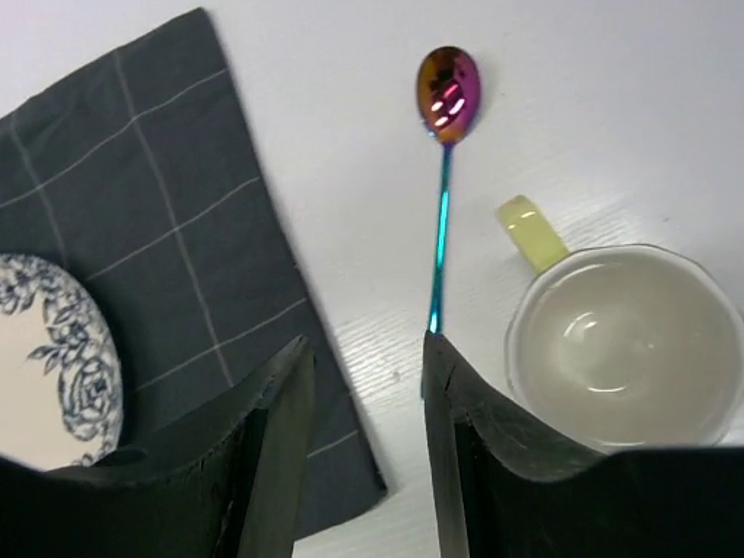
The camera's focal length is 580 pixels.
**Question:** Would you agree or disagree with calling it a mistake to say the iridescent spoon at (448, 75) is left of the gripper from the camera's view?
**Answer:** agree

**Question:** If y grows downward from the top of the photo, does the mug at (629, 352) have a smaller y than the iridescent spoon at (448, 75)?
**Answer:** no

**Question:** To push the placemat at (120, 177) off the farther of the photo's left and right edges, which side of it do I poke, left or right?
**Answer:** left

